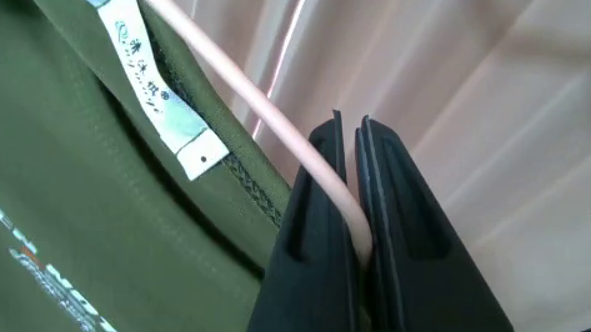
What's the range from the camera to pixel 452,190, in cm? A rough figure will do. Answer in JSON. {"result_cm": 61}
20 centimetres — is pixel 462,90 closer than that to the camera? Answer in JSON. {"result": false}
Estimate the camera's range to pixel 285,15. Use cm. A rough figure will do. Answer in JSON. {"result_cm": 63}
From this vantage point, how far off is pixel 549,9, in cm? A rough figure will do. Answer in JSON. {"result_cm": 41}
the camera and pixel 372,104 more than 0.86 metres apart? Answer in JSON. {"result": false}
